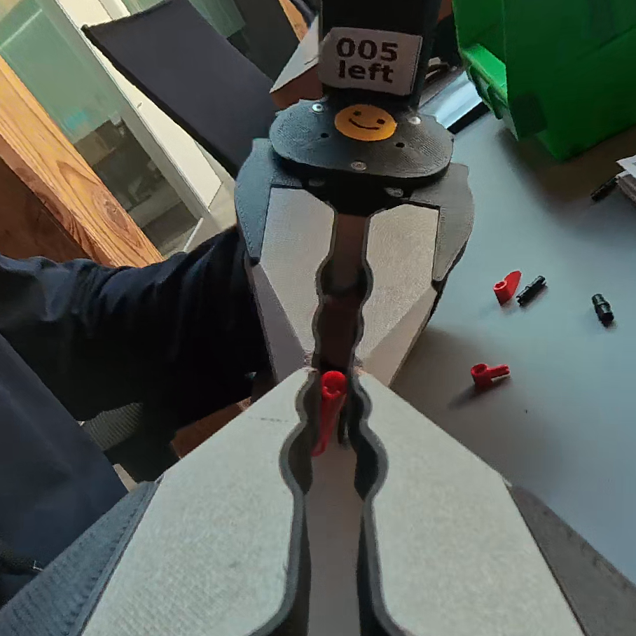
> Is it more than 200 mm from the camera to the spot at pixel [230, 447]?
no
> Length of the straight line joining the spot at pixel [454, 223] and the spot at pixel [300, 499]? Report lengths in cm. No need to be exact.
15 cm
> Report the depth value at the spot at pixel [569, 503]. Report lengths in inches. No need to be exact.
7 in
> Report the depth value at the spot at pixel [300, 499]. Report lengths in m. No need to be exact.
0.09 m
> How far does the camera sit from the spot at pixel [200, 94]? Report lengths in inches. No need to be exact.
52 in
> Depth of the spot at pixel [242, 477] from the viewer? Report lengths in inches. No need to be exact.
4 in
